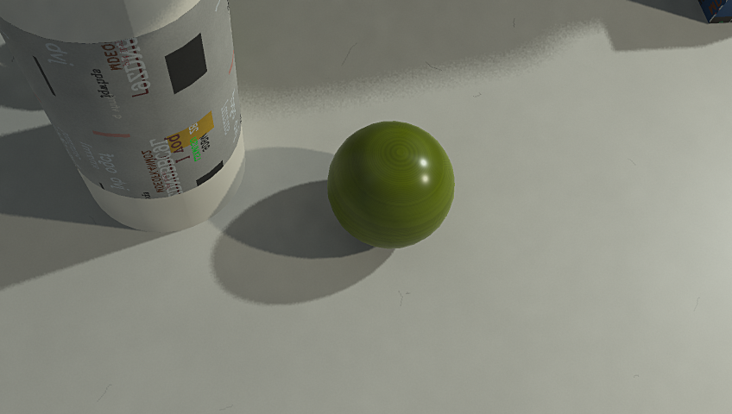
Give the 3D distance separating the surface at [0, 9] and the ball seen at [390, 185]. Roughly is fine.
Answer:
They're about 173 mm apart.
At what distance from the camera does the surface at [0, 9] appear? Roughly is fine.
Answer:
I'd estimate 222 mm.
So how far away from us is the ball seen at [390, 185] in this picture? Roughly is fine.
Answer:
320 mm.
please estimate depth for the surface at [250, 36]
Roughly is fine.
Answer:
The camera is 430 mm from the surface at [250, 36].
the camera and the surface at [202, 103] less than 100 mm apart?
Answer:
no
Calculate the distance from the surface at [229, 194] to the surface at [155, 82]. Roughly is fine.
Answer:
Close to 123 mm.
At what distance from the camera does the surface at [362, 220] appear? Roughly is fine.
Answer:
330 mm, roughly.
